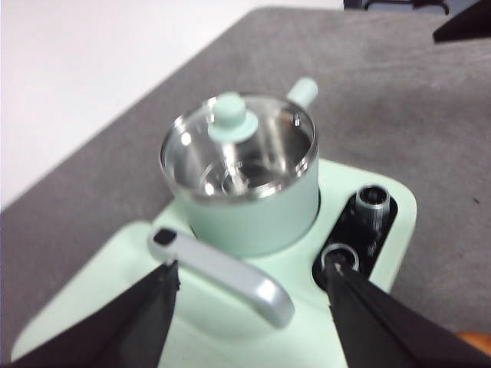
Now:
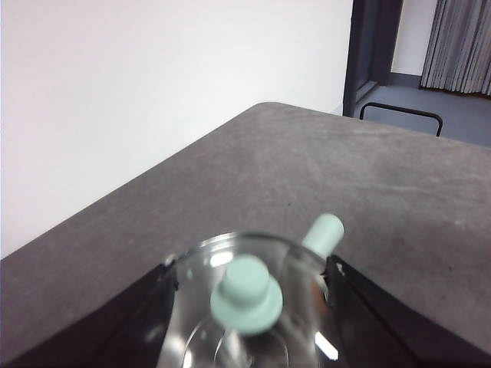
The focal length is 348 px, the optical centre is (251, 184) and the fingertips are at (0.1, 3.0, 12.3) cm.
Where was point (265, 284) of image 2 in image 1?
[241, 109]
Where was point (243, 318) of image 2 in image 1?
[230, 134]
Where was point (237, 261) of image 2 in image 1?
[222, 98]
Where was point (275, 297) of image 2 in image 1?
[251, 121]
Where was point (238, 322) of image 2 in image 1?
[227, 137]
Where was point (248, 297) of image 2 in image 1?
[230, 117]
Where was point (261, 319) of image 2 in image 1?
[243, 133]
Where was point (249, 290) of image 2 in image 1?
[231, 113]
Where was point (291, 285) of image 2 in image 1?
[272, 127]
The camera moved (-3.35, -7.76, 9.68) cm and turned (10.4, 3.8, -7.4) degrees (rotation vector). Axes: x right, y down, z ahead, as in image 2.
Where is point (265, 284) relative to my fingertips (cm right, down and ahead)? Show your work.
Match in image 1: (241, 109)
Lens distortion: small
Without the rotation = (241, 109) rotated by (-10.4, -3.8, 7.4) degrees = (224, 171)
Shift in y = 171 − 284 = -113 px
Pixels from centre = 171 − 184 = -13 px
Depth = (focal length × move down − pixels from centre × move ahead) / shift = (348 × (-7.76) − (-13) × 9.68) / (-113) = (-2700.48 − (-125.84)) / (-113) = -2574.64 / (-113) = 22.8 cm
Right of the camera = (x − centre x) × depth / focal length = (265 − 251) × 22.8 / 348 = 0.9 cm
Down from the camera = (y − centre y) × depth / focal length = (284 − 184) × 22.8 / 348 = 6.6 cm
From the fingertips = (right, down, depth) − fingertips = (0.9, 6.6, 22.8) − (0.1, 3.0, 12.3) = (0.8, 3.6, 10.5) cm
Between the fingers? no
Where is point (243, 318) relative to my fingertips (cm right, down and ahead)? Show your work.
Match in image 1: (230, 134)
Lens distortion: small
Without the rotation = (230, 134) rotated by (-10.4, -3.8, 7.4) degrees = (210, 193)
Shift in y = 193 − 318 = -125 px
Pixels from centre = 193 − 184 = 9 px
Depth = (focal length × move down − pixels from centre × move ahead) / shift = (348 × (-7.76) − 9 × 9.68) / (-125) = (-2700.48 − 87.12) / (-125) = -2787.6 / (-125) = 22.3 cm
Right of the camera = (x − centre x) × depth / focal length = (243 − 251) × 22.3 / 348 = -0.5 cm
Down from the camera = (y − centre y) × depth / focal length = (318 − 184) × 22.3 / 348 = 8.6 cm
From the fingertips = (right, down, depth) − fingertips = (-0.5, 8.6, 22.3) − (0.1, 3.0, 12.3) = (-0.6, 5.6, 10.0) cm
Between the fingers? no
